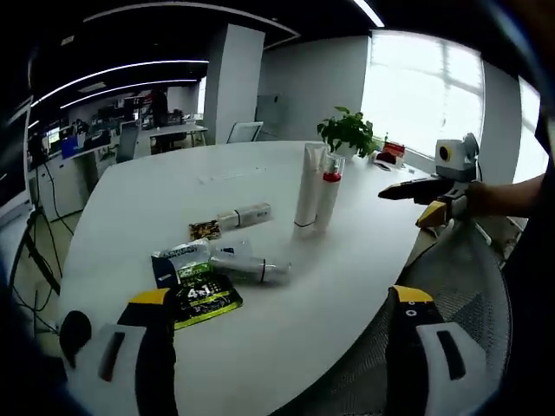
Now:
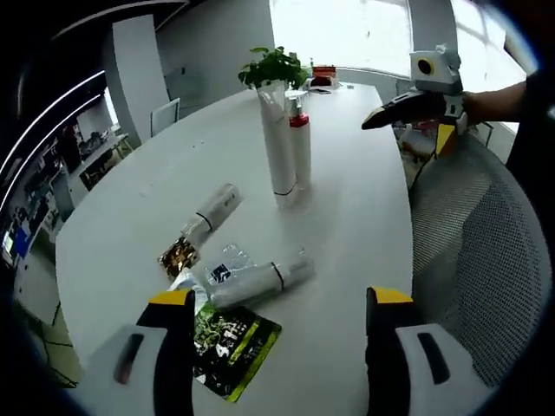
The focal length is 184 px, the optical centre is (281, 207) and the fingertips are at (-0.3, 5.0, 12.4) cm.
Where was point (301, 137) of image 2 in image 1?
[330, 190]
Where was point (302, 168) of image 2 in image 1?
[323, 214]
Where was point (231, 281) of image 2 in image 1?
[230, 256]
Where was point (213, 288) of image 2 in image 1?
[216, 254]
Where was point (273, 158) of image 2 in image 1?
[302, 195]
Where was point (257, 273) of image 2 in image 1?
[250, 260]
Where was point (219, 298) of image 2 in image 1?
[216, 261]
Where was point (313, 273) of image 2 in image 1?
[288, 283]
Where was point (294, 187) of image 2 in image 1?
[310, 225]
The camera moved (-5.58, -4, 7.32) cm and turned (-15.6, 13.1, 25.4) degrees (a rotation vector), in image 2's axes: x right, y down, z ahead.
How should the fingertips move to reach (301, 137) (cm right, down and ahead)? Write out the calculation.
Match in image 1: (330, 190)
Lens distortion: small
Corrected for the turn = (330, 190) rotated by (15.6, -13.1, -25.4) degrees = (266, 128)
Parallax in x = 266 - 301 = -35 px
Pixels from centre = 266 - 281 = -15 px
Depth = (focal length · move right - pixels from centre · move ahead) / parallax = (184 · (-5.58) - (-15) · 7.32) / (-35) = (-1026.72 - (-109.8)) / (-35) = -916.92 / (-35) = 26.2 cm
Right of the camera ≈ 2.9 cm
Down from the camera ≈ -10.7 cm
From the fingertips = (right, down, depth) - fingertips = (2.9, -10.7, 26.2) - (-0.3, 5.0, 12.4) = (3.2, -15.7, 13.8) cm
Between the fingers? no
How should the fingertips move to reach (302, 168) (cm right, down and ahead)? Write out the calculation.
Match in image 1: (323, 214)
Lens distortion: small
Corrected for the turn = (323, 214) rotated by (15.6, -13.1, -25.4) degrees = (270, 155)
Parallax in x = 270 - 302 = -32 px
Pixels from centre = 270 - 281 = -11 px
Depth = (focal length · move right - pixels from centre · move ahead) / parallax = (184 · (-5.58) - (-11) · 7.32) / (-32) = (-1026.72 - (-80.52)) / (-32) = -946.2 / (-32) = 29.6 cm
Right of the camera ≈ 3.3 cm
Down from the camera ≈ -6.5 cm
From the fingertips = (right, down, depth) - fingertips = (3.3, -6.5, 29.6) - (-0.3, 5.0, 12.4) = (3.6, -11.5, 17.2) cm
Between the fingers? no
